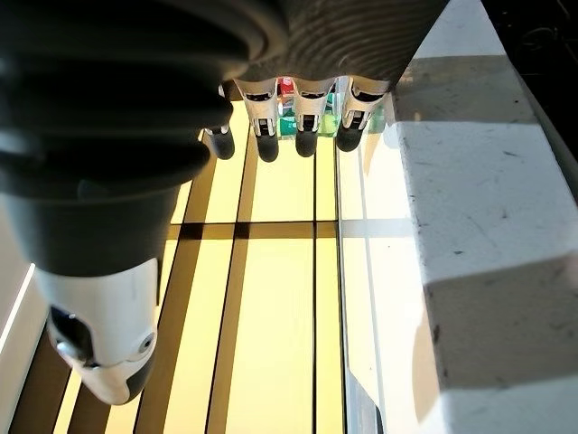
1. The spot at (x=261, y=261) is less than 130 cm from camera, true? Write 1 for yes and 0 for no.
1
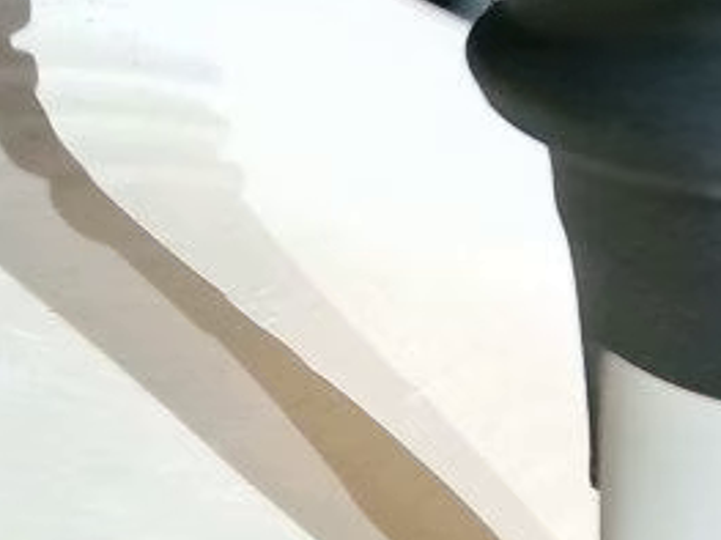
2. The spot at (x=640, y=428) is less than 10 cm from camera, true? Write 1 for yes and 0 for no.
1
